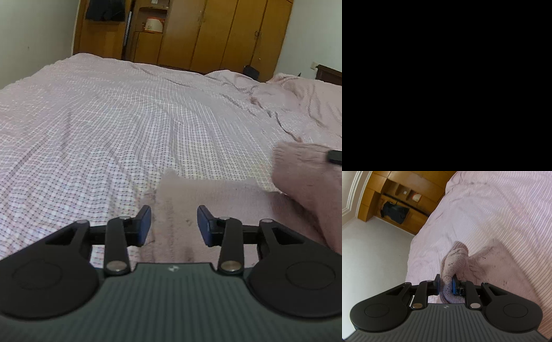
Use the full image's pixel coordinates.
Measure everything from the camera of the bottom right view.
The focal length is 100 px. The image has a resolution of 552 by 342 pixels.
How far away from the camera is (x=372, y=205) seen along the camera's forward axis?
7.238 feet

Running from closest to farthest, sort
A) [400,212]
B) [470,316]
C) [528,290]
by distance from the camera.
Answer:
[470,316]
[528,290]
[400,212]

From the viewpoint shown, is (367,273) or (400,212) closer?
(367,273)

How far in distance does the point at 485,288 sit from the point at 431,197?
8.547 ft

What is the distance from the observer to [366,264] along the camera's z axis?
164.6cm

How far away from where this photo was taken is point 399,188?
217.0cm

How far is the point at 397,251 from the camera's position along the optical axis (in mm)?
2426

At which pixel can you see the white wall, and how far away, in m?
(374, 256), 1.903 m

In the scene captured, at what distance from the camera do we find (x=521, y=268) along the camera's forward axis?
168 millimetres

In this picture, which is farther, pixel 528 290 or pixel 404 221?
pixel 404 221

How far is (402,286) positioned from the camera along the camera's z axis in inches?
3.19

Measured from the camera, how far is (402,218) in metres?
2.674

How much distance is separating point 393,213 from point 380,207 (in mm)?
778

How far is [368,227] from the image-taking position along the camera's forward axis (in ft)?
7.328

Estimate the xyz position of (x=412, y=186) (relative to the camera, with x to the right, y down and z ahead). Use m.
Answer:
(-0.895, -1.706, 1.875)

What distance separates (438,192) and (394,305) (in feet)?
8.529

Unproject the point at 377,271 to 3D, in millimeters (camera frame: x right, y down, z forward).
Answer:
(-1571, 357, 1748)

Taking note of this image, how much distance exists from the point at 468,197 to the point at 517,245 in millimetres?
416
